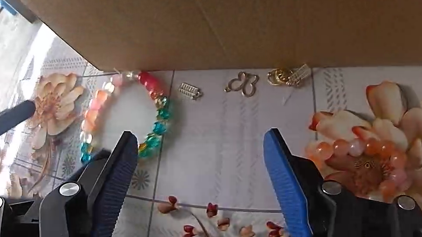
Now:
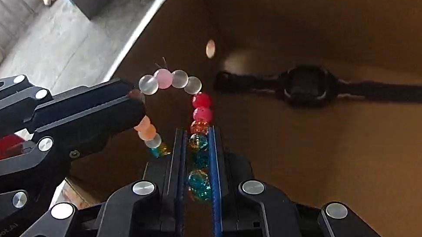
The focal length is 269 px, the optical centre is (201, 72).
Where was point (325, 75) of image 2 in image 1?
out of view
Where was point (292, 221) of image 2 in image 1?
on the gripper
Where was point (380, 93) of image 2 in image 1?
out of view
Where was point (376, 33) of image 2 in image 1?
out of view
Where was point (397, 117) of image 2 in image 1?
out of view
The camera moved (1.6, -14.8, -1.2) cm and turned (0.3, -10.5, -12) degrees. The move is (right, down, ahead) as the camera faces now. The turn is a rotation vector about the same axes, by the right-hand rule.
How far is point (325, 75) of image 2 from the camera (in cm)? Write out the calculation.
Same point in image 1: out of view, so can't triangulate
Depth by eye ≈ 24.9 cm
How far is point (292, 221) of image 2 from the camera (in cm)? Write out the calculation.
Same point in image 1: it moves with the camera, so can't triangulate
Depth by eye ≈ 5.9 cm
